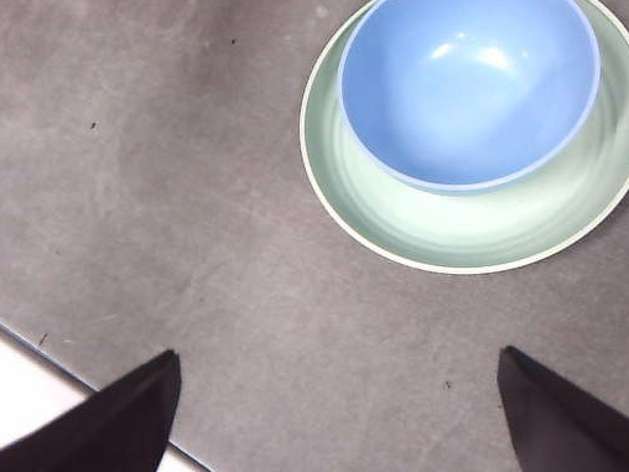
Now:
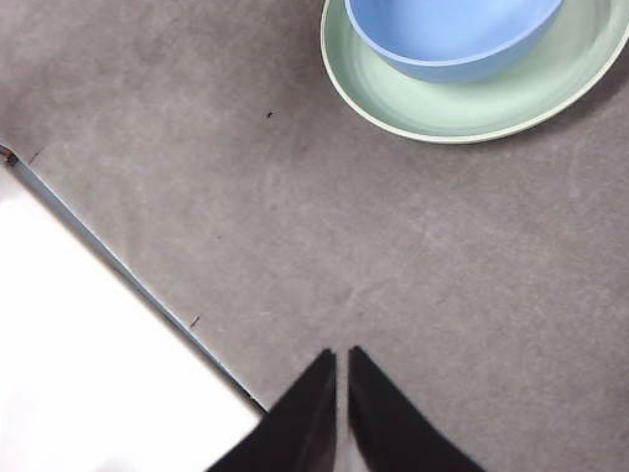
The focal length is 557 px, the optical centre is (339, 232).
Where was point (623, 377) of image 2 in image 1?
[429, 307]
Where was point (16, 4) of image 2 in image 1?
out of view
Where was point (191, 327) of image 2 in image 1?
[40, 345]
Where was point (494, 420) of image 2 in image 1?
[329, 369]
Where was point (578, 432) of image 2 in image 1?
[399, 363]
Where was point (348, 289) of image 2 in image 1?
[187, 278]
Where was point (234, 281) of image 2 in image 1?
[78, 292]
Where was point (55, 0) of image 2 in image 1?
out of view
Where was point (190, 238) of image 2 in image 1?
[28, 258]
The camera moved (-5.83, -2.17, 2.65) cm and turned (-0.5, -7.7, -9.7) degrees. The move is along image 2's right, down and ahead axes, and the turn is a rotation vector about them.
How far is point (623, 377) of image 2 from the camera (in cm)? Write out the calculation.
Match in image 1: (429, 307)
Lens distortion: small
Without the rotation = (429, 307) rotated by (0.5, 7.7, 9.7) degrees = (493, 325)
Shift in x = 493 - 623 = -130 px
Pixels from centre = 493 - 339 = 154 px
Depth = (focal length · move right - pixels from centre · move ahead) / shift = (557 · (-5.83) - 154 · 2.65) / (-130) = (-3247.31 - 408.1) / (-130) = -3655.41 / (-130) = 28.1 cm
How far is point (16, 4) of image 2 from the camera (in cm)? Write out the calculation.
Match in image 1: out of view, so can't triangulate
Estimated depth ≈ 53.9 cm
